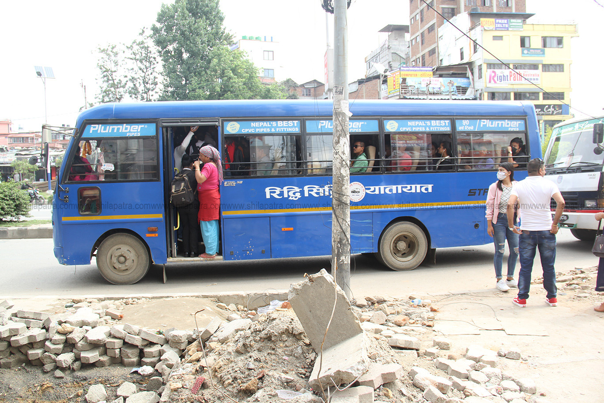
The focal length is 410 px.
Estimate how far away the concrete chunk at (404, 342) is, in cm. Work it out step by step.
Opposite edges: (388, 339), (420, 345)
Physical size ≈ 31.0 cm
Size in the image = √((420 − 388)² + (345 − 339)²) = 33 px
Distance = focal length × physical size / size in the image = 410 × 31.0 / 33 = 385.2 cm
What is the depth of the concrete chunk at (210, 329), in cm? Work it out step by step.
Opposite edges: (220, 318), (201, 339)
Physical size ≈ 27.7 cm
Size in the image = √((220 − 201)² + (339 − 318)²) = 28 px
Distance = focal length × physical size / size in the image = 410 × 27.7 / 28 = 405.6 cm
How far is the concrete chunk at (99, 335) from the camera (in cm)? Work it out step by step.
Opposite edges: (85, 335), (109, 335)
Physical size ≈ 24.3 cm
Size in the image = 109 − 85 = 24 px
Distance = focal length × physical size / size in the image = 410 × 24.3 / 24 = 415.1 cm
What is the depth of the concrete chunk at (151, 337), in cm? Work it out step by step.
Opposite edges: (140, 332), (167, 342)
Physical size ≈ 28.7 cm
Size in the image = √((167 − 140)² + (342 − 332)²) = 29 px
Distance = focal length × physical size / size in the image = 410 × 28.7 / 29 = 405.8 cm
